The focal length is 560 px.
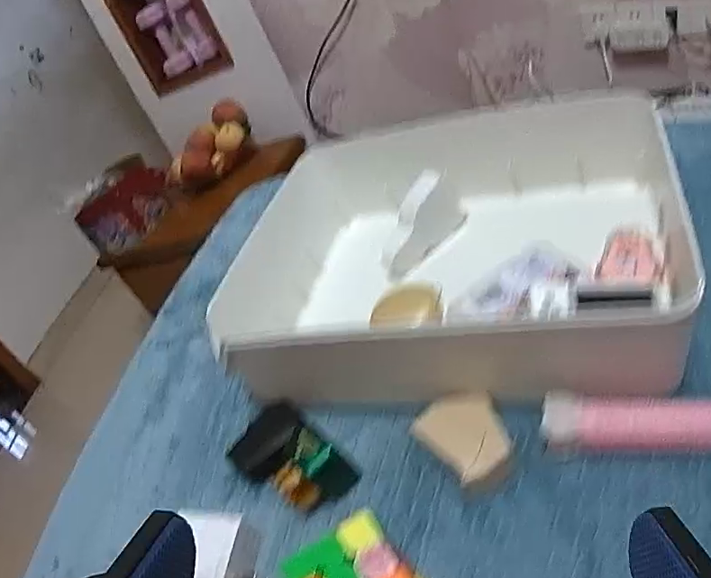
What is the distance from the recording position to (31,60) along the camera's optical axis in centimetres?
209.5

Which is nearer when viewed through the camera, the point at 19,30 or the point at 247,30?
the point at 247,30

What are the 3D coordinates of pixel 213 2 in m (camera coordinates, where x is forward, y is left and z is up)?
(1.209, 0.360, 0.708)

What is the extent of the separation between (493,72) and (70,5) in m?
2.194

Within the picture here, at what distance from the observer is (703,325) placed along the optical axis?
0.306 metres

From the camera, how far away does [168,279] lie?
132.1 cm

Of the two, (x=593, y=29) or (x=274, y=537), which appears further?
(x=593, y=29)

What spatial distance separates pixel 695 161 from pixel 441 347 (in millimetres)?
324

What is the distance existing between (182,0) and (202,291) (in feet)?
3.451

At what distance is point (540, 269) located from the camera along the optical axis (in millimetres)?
356

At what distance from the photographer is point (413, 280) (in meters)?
0.453

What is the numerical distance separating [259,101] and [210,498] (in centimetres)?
120.6

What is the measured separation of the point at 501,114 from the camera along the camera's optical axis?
43.8 cm

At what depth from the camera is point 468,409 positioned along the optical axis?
312 mm

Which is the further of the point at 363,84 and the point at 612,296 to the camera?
the point at 363,84

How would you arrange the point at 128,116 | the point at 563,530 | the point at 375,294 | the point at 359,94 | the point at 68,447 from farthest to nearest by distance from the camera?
the point at 128,116
the point at 68,447
the point at 359,94
the point at 375,294
the point at 563,530

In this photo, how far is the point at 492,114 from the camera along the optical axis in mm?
440

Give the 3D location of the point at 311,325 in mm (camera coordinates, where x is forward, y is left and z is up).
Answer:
(461, 37, -30)

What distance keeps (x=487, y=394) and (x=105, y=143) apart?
8.774 feet

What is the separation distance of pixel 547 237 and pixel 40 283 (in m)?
2.356

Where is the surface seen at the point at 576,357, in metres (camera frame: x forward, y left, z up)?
(0.270, -0.114, -0.034)

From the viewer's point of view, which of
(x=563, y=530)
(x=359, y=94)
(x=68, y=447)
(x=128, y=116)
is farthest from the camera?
(x=128, y=116)

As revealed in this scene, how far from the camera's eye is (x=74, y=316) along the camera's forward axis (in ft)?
7.500
